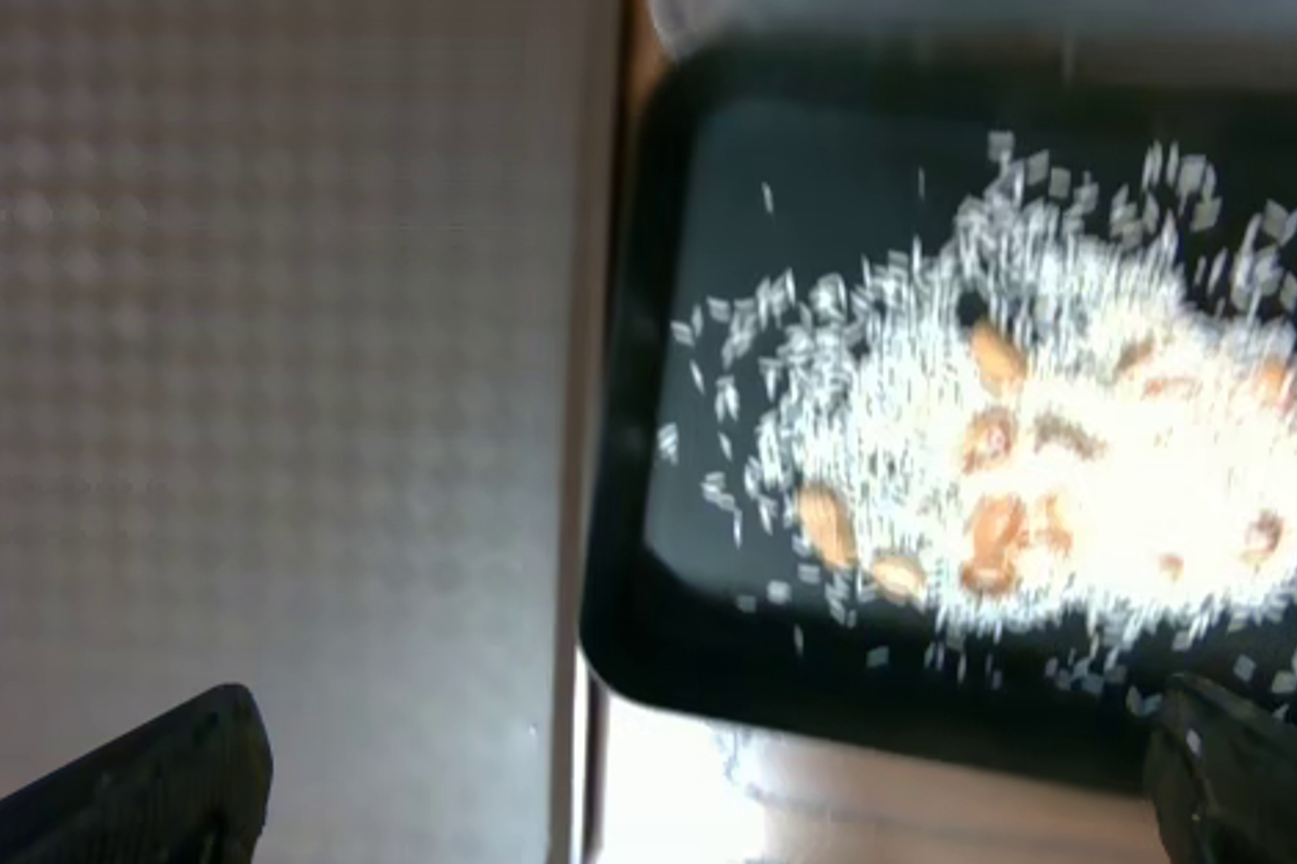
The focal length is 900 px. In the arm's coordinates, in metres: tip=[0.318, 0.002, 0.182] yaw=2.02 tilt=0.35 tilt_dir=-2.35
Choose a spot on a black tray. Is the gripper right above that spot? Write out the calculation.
Black tray: pixel (818, 120)
Spot straight below the gripper: (765, 481)
Offset right in the image ≈ 0.014 m
Offset up in the image ≈ 0.109 m
Image right, in the arm's axes = (cos(yaw), sin(yaw)) = (cos(2.02), sin(2.02)) = (-0.434, 0.901)
Image up, in the arm's axes = (-sin(yaw), cos(yaw)) = (-0.901, -0.434)
Move = offset right × image right + offset up × image up = 0.014 × (-0.434, 0.901) + 0.109 × (-0.901, -0.434) = (-0.104, -0.035) m
Target = tip + move = (0.318, 0.002) + (-0.104, -0.035) = (0.214, -0.033) m
Distance to move = √((-0.104)² + (-0.035)²) = 0.110 m
Lined up (within 0.02 m)? 0.110 ≥ 0.02, so no
